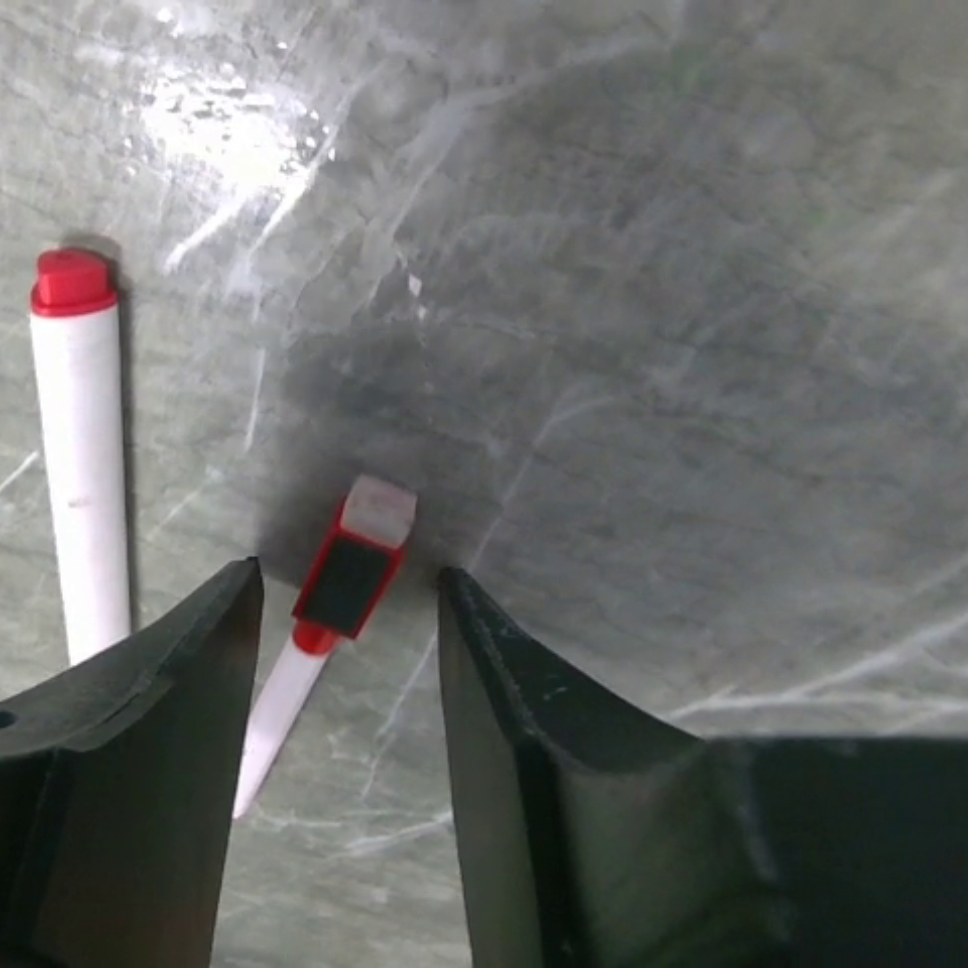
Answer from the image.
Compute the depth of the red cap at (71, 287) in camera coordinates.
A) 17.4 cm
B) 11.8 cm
B
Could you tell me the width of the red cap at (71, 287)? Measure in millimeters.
10 mm.
